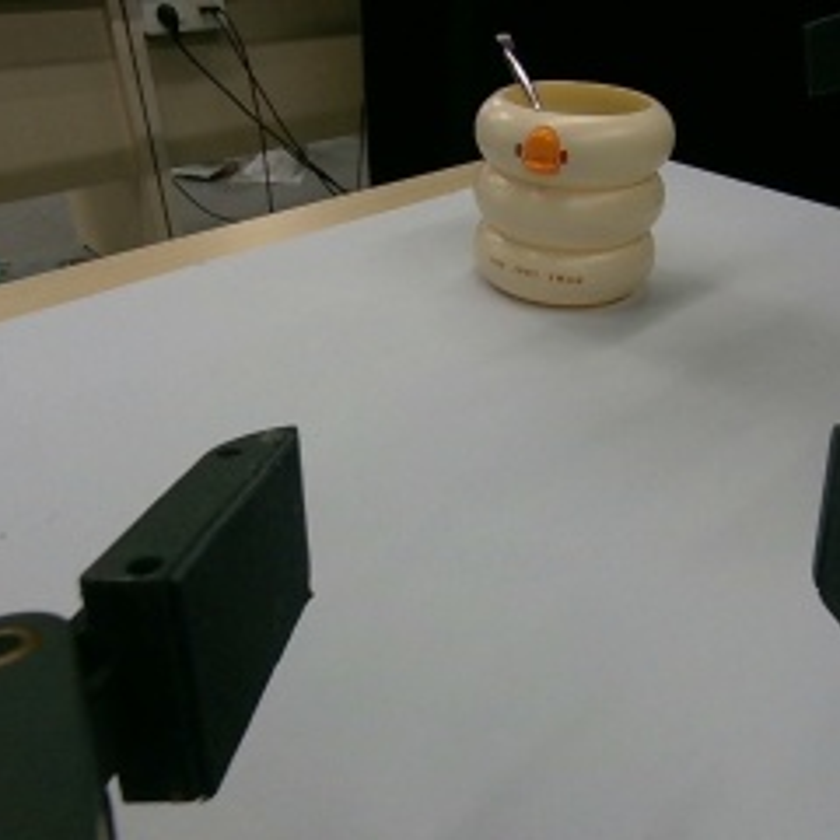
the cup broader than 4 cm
yes
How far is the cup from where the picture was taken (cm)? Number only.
36.9
